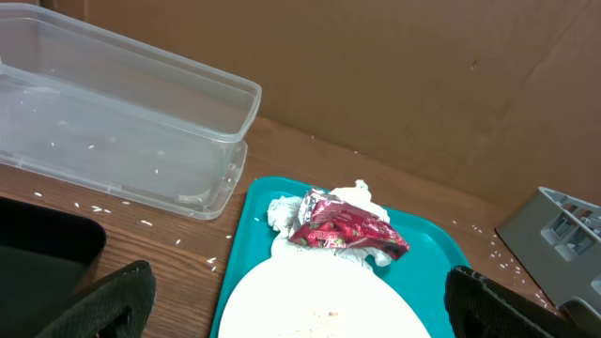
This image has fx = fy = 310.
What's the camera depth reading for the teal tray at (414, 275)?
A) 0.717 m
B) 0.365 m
B)
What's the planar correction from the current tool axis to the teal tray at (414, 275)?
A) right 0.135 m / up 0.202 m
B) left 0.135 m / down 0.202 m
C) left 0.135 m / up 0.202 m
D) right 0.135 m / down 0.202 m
D)
